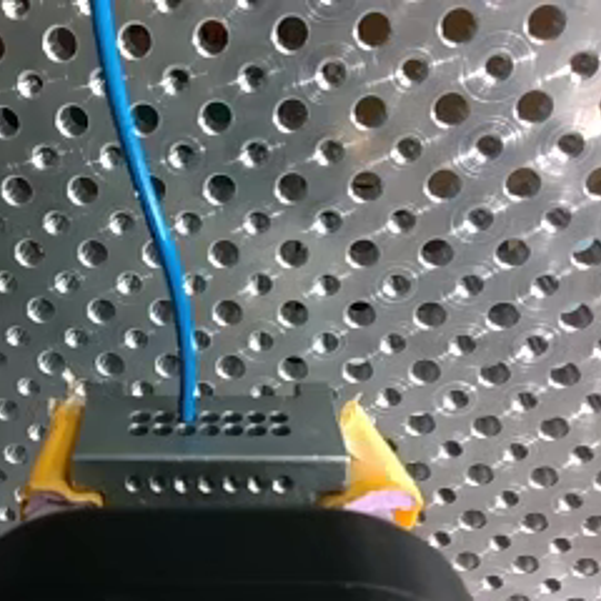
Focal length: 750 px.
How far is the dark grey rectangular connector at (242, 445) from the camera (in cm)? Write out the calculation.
Actual size ≈ 4.3 cm
Edges: (76, 445), (344, 445)
Size in pixels = 344 − 76 = 268 px
Depth = focal length × actual size ÷ size in pixels = 750 × 4.3 ÷ 268 = 12.0 cm
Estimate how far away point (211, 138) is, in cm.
20.5
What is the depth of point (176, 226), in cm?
22.0
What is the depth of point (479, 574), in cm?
27.2
